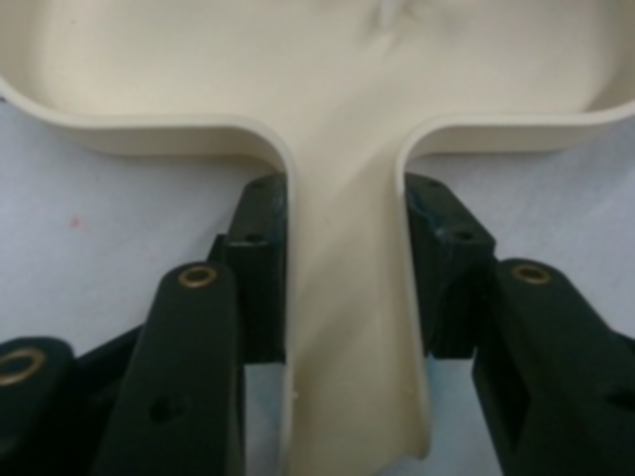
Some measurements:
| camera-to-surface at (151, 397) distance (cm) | 5 |
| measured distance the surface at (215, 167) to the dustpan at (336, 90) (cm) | 4 |
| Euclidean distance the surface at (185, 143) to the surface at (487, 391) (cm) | 8 |
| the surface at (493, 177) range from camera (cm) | 12 |
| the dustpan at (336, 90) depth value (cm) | 11 |
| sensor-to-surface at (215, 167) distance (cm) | 11 |
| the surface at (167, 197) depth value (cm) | 12 |
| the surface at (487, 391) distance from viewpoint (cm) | 7 |
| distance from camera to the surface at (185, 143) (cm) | 10 |
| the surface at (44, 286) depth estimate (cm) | 11 |
